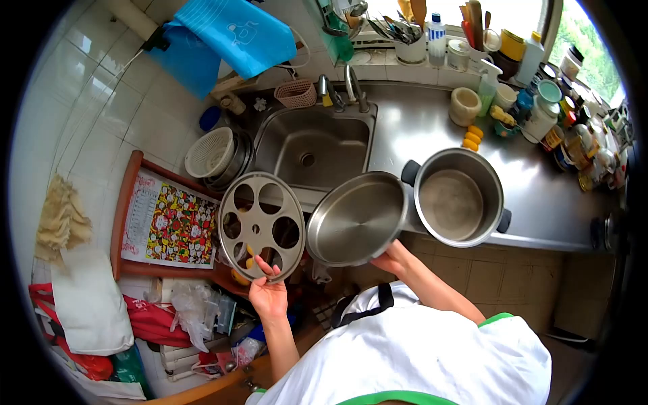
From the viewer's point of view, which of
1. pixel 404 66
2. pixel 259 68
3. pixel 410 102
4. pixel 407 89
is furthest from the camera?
pixel 410 102

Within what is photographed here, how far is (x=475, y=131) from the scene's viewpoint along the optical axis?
549 mm

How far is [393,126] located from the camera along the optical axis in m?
1.07

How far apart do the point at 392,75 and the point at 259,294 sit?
2.667 feet

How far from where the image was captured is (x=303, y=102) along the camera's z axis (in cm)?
82.1

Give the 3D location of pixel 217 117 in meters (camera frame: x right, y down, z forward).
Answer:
(-0.486, -0.352, 0.805)

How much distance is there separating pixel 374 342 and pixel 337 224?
31.8 centimetres

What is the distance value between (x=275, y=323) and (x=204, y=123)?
2.857 feet

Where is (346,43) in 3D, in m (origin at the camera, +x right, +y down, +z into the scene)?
(0.083, -0.572, 0.630)

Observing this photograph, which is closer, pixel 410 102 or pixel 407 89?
pixel 407 89

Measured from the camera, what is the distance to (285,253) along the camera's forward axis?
15.95 inches

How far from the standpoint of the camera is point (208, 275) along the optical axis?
2.803 ft

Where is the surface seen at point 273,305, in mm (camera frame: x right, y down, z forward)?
(-104, 227, 372)

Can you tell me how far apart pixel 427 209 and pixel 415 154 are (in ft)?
2.30

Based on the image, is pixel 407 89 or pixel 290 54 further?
pixel 407 89

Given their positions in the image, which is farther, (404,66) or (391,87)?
(391,87)

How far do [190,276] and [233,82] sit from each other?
34.54 inches

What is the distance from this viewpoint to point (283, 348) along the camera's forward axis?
0.33m

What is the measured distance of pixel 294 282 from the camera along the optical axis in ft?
3.85

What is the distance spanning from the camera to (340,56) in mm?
684

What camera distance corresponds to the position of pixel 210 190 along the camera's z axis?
83.0 cm

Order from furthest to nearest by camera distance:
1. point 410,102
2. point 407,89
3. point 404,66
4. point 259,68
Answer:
point 410,102 > point 407,89 > point 404,66 > point 259,68

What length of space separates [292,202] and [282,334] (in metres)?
0.27
